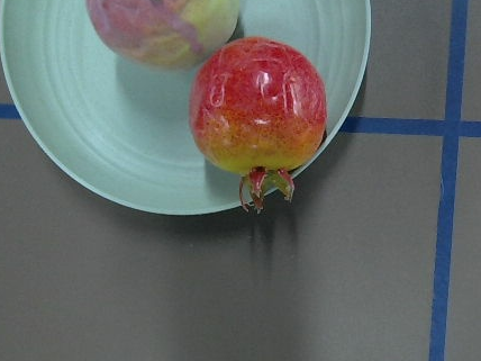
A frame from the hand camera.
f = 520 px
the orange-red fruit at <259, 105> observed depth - 11 inches.
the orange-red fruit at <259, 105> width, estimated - 3 inches.
